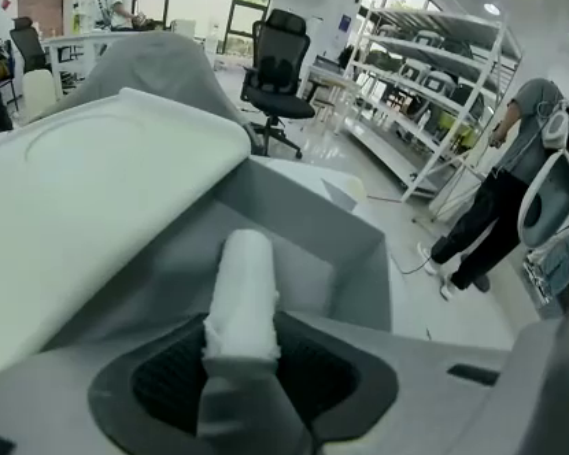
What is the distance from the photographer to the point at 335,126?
300.5 centimetres

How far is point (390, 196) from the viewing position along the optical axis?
201.9 cm

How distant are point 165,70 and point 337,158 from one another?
2063 millimetres

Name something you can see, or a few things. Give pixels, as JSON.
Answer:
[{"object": "open gray box", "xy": [347, 241]}, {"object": "white roll", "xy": [244, 283]}, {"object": "lid", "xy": [33, 236]}]

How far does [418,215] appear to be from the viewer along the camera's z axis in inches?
77.92

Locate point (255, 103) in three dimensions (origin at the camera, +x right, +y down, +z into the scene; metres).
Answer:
(-0.181, -0.907, 1.356)

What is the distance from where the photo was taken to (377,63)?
7.592 ft

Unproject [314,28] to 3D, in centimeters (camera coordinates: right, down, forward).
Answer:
(105.8, -510.2, 412.5)

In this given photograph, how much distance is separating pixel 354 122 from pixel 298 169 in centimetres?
340.6

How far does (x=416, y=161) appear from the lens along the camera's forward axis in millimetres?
2693

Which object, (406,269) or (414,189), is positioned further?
(414,189)

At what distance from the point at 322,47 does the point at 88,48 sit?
610.3 cm

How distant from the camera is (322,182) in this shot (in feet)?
0.969

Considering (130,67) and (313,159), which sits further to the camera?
(313,159)

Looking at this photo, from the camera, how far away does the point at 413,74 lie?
6.191ft

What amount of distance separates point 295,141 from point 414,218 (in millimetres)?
1415

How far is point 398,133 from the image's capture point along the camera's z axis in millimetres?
3442

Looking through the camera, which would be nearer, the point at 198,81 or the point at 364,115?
the point at 198,81
